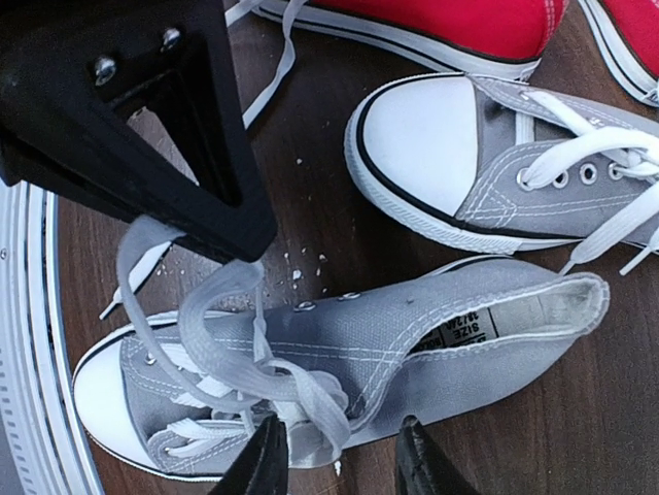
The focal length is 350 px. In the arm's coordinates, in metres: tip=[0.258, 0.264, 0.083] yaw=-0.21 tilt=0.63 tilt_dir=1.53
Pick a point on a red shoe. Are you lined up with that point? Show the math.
Red shoe: pixel (479, 36)
Spot straight below the gripper: (340, 432)
Gap right in the picture ≈ 0.072 m
Gap up in the picture ≈ 0.168 m
Picture right, in the arm's axes = (cos(yaw), sin(yaw)) = (cos(-0.21), sin(-0.21)) = (0.978, -0.208)
Picture up, in the arm's axes = (-sin(yaw), cos(yaw)) = (0.208, 0.978)
Move = gap right * picture right + gap up * picture up = 0.072 * (0.978, -0.208) + 0.168 * (0.208, 0.978) = (0.105, 0.149) m
Target = tip + move = (0.258, 0.264) + (0.105, 0.149) = (0.363, 0.413) m
Distance to move = sqrt(0.105^2 + 0.149^2) = 0.182 m
Lined up (within 0.02 m)? 0.182 >= 0.02, so no
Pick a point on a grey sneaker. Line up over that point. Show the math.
Grey sneaker: pixel (486, 164)
Spot straight below the gripper: (340, 432)
Gap right in the picture ≈ 0.057 m
Gap up in the picture ≈ 0.091 m
Picture right, in the arm's axes = (cos(yaw), sin(yaw)) = (cos(-0.21), sin(-0.21)) = (0.978, -0.208)
Picture up, in the arm's axes = (-sin(yaw), cos(yaw)) = (0.208, 0.978)
Move = gap right * picture right + gap up * picture up = 0.057 * (0.978, -0.208) + 0.091 * (0.208, 0.978) = (0.075, 0.077) m
Target = tip + move = (0.258, 0.264) + (0.075, 0.077) = (0.333, 0.341) m
Distance to move = sqrt(0.075^2 + 0.077^2) = 0.107 m
Lined up before the move (within 0.02 m)? 0.107 >= 0.02, so no
